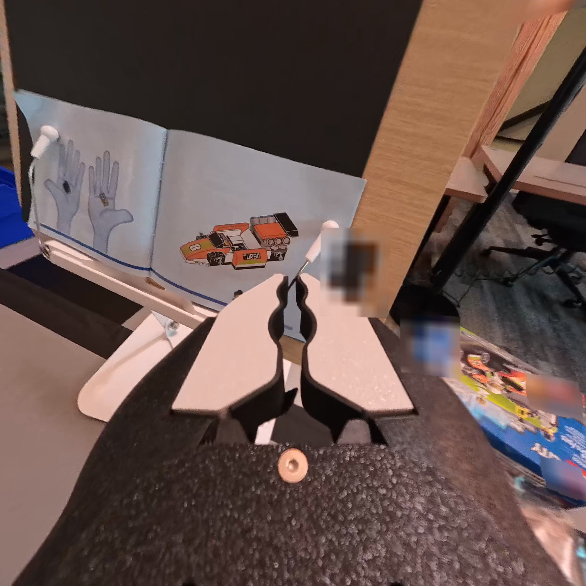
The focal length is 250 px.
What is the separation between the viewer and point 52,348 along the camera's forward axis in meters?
0.324

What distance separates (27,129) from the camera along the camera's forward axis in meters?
0.198

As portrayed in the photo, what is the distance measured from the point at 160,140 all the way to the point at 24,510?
0.327 m

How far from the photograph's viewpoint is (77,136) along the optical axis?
179 mm

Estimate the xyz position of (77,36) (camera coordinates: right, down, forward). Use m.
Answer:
(-0.141, -0.168, 0.161)

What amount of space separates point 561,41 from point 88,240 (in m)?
6.548

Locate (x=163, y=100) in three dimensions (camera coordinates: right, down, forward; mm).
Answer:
(-80, -120, 153)

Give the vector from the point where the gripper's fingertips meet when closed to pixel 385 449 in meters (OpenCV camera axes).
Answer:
(0.020, 0.042, -0.092)

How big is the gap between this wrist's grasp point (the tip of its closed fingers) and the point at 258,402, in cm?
8.6

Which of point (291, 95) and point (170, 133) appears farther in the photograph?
point (170, 133)

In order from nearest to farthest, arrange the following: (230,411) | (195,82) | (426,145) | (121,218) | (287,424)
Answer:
(230,411)
(426,145)
(195,82)
(121,218)
(287,424)

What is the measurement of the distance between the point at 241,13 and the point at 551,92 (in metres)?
6.340

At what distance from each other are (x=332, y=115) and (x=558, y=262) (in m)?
2.423

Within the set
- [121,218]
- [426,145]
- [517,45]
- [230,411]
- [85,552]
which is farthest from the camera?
[517,45]

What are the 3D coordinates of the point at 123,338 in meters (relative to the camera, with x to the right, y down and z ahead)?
(-0.239, 0.065, 0.346)

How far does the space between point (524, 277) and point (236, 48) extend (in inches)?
99.03

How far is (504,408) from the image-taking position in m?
0.279

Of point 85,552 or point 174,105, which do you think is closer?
point 85,552

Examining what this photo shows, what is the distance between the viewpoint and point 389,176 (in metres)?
0.129

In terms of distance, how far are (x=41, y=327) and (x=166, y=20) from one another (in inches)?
15.85

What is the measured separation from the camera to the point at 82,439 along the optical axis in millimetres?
256

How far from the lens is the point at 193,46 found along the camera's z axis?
14.1 centimetres

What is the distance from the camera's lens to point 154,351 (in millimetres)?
331

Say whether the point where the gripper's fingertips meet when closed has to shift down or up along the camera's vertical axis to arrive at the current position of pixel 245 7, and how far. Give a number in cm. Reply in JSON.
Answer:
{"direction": "up", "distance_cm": 14.1}

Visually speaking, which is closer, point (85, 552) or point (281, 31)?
point (85, 552)

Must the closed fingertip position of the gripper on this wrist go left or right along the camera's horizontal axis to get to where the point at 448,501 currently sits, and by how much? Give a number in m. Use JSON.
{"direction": "right", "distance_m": 0.028}

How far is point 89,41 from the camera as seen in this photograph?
159 mm
